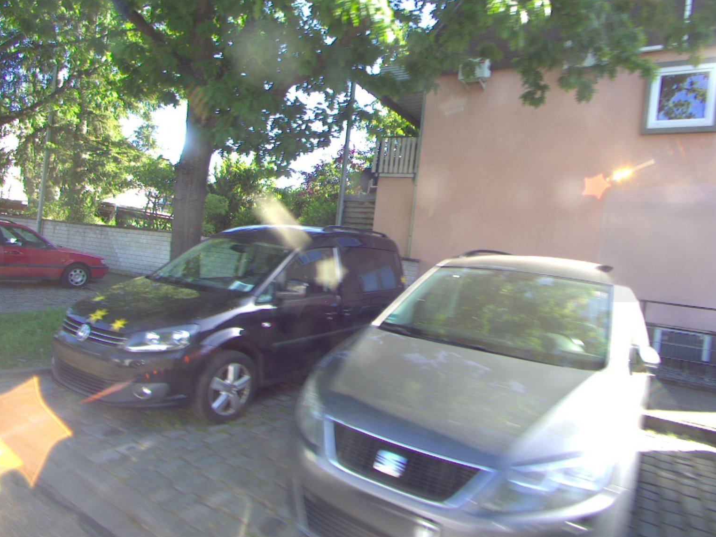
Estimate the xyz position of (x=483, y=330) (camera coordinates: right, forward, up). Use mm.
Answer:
(1180, 4297, -559)

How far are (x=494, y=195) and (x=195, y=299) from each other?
881 centimetres

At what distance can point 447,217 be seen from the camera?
39.4ft

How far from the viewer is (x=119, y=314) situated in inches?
159

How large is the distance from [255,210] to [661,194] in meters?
22.7

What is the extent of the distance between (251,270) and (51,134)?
1888cm

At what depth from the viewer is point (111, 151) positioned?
16407 millimetres

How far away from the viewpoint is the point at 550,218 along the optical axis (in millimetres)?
10620

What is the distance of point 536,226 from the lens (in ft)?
35.3

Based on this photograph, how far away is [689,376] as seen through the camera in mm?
8021

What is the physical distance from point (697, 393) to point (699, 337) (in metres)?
3.47

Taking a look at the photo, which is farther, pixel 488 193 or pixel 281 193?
pixel 281 193

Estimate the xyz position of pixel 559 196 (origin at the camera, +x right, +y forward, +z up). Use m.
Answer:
(4.67, 10.54, 1.61)

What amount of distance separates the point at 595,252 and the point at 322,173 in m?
16.4

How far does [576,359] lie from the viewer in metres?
2.59

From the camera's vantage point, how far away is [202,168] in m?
8.05

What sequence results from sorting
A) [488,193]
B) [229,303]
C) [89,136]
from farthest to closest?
1. [89,136]
2. [488,193]
3. [229,303]

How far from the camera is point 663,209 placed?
9.40 metres

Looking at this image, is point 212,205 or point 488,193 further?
point 212,205

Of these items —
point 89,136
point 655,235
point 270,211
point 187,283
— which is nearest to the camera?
point 187,283

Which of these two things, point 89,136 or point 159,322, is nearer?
point 159,322

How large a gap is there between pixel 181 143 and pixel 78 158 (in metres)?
11.9

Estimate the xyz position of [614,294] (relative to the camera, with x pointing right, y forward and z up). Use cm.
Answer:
(172, 302, -17)
